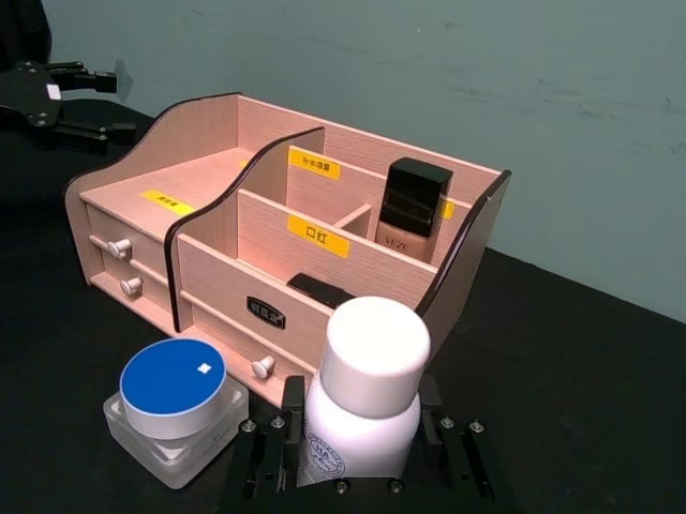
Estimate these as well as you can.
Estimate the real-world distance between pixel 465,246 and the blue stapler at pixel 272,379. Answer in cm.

I'd need a view that shows the blue stapler, and this one doesn't.

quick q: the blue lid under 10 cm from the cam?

no

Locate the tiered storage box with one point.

226,290

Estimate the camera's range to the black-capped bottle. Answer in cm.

27.4 cm

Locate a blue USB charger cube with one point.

No blue USB charger cube in view, so I can't say.

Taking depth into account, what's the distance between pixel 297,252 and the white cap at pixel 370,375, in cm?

18.5 cm

